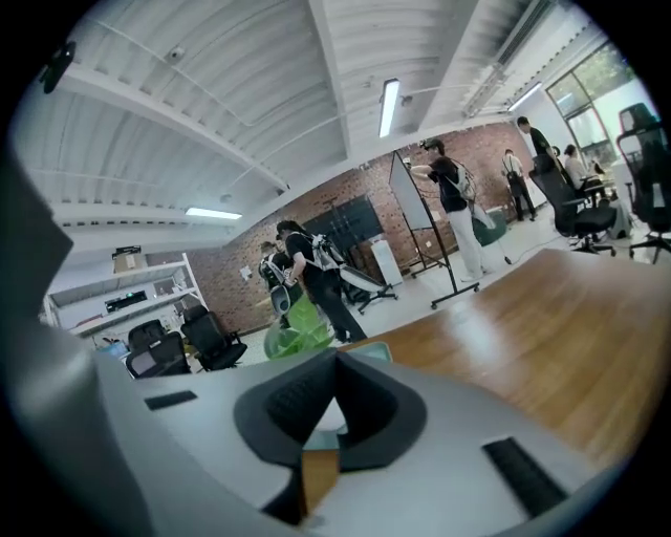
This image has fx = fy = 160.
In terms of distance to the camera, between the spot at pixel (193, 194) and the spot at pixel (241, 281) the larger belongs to the spot at pixel (241, 281).
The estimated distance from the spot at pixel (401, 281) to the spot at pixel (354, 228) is 1.29 m.
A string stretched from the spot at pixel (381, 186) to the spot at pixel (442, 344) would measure 3.38 m.
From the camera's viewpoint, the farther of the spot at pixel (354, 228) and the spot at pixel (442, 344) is the spot at pixel (354, 228).
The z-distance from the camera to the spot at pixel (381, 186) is 3.03 m.
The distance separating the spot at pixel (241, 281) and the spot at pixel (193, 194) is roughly 2.41 m.
